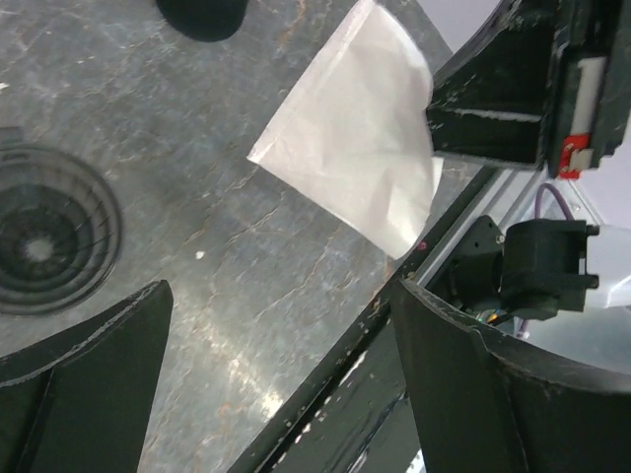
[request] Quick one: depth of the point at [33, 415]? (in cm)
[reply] Close to 6.3 cm.
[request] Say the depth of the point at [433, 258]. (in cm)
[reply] About 50.4 cm from the camera.
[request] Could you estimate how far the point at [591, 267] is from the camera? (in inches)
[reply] Somewhere near 14.7 in.
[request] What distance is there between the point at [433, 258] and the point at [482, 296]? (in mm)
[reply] About 70 mm.
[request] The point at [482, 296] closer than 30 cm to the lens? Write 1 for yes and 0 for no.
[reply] 0
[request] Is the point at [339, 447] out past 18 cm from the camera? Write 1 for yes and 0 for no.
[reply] 1
